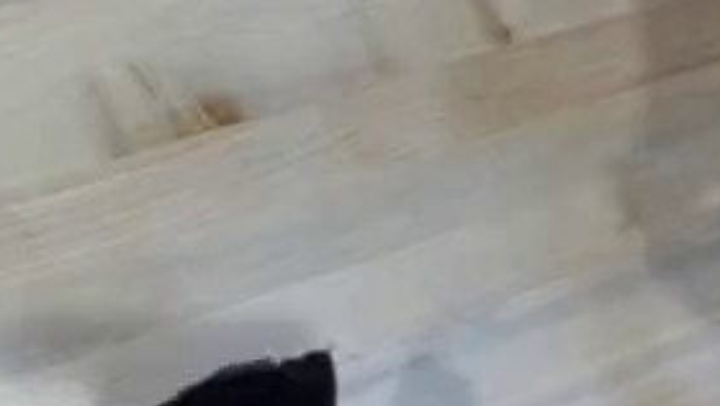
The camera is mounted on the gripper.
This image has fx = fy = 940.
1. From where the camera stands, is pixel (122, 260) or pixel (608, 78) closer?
Pixel (122, 260)
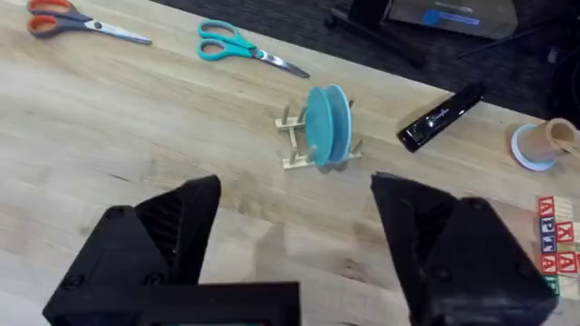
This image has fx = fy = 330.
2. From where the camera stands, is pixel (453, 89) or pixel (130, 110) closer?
Pixel (130, 110)
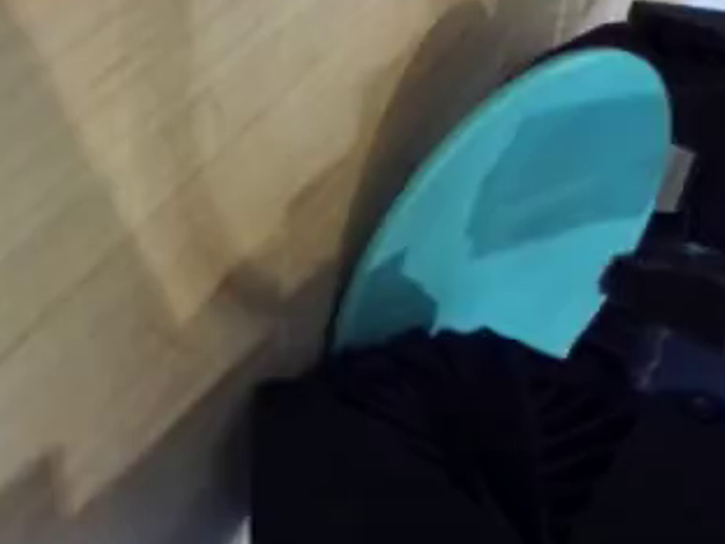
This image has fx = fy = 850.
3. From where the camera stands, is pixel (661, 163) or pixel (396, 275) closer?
Pixel (396, 275)
